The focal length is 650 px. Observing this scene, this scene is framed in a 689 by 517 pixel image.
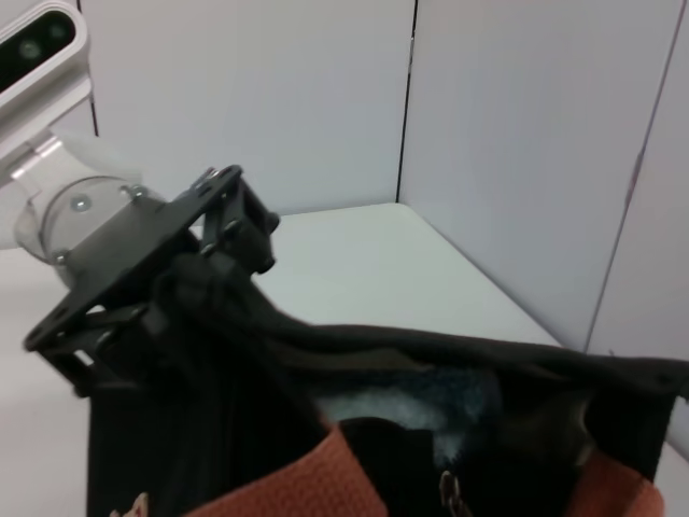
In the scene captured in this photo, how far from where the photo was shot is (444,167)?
0.822 m

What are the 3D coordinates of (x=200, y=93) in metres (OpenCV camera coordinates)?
(-0.178, -0.198, 0.774)

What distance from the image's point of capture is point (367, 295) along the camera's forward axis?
727mm

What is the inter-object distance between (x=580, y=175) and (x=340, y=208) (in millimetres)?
399

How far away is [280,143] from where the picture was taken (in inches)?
33.25

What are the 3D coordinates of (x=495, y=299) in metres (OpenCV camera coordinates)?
(0.161, 0.044, 0.729)

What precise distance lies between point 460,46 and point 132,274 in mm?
622

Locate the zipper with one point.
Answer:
(377,349)

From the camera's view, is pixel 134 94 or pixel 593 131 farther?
pixel 134 94

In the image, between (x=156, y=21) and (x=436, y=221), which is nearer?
(x=156, y=21)

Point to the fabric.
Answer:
(199,280)

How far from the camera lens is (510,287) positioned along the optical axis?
73.0cm

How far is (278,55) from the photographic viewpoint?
0.788 meters

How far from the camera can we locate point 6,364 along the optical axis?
595mm

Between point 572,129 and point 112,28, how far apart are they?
1.597 ft

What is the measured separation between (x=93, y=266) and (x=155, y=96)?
0.568m

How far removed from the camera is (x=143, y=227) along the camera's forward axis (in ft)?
0.782

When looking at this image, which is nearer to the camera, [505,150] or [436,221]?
[505,150]

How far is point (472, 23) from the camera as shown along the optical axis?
721 millimetres
